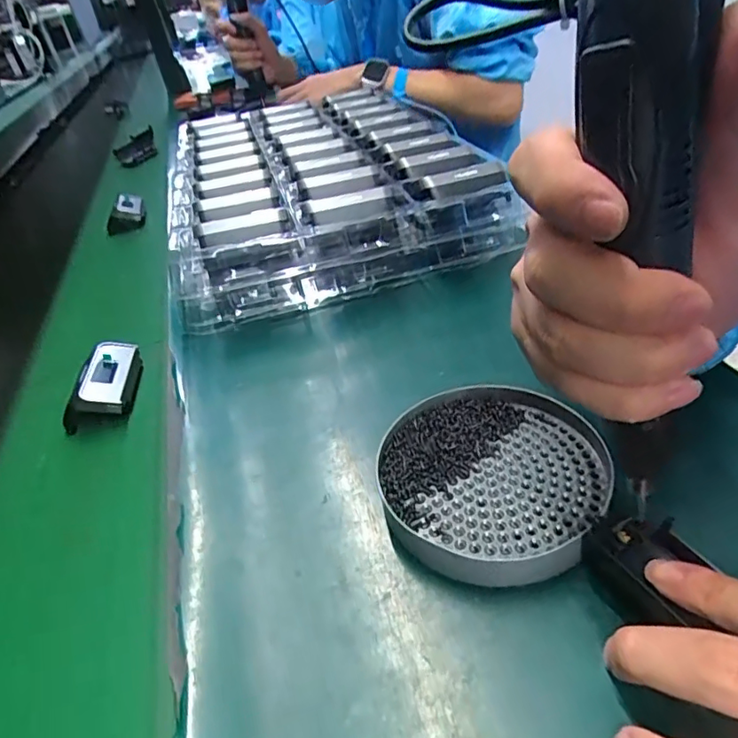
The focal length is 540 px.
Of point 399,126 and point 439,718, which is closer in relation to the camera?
point 439,718

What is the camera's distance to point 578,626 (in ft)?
0.722

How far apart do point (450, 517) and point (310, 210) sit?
0.894 feet

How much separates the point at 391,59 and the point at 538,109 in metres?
0.252

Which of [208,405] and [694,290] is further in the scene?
[208,405]

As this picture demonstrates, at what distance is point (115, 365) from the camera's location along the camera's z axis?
41.2cm

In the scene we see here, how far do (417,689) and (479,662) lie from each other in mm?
27

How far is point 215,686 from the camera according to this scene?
21.9 cm

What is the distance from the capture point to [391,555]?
0.261 m

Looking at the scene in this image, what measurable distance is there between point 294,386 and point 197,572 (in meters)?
0.155

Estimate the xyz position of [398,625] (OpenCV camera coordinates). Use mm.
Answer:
(13, 112, 233)

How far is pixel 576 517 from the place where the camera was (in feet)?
0.823

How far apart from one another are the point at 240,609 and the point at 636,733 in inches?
6.40

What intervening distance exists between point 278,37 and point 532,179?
170.8cm

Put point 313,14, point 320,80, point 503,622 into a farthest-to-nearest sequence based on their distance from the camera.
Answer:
point 313,14, point 320,80, point 503,622

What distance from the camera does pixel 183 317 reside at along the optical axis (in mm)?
456

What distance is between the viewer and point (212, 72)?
238.9 cm

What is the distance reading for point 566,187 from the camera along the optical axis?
16.4 centimetres

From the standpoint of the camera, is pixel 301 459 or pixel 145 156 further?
pixel 145 156

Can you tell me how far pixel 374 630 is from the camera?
0.233 metres

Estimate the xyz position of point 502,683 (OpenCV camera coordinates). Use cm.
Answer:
(5.2, 12.3, 20.9)

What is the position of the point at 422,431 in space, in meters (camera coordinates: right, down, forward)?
(0.030, 0.035, 0.304)

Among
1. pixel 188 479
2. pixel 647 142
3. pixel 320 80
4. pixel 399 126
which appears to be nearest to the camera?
pixel 647 142
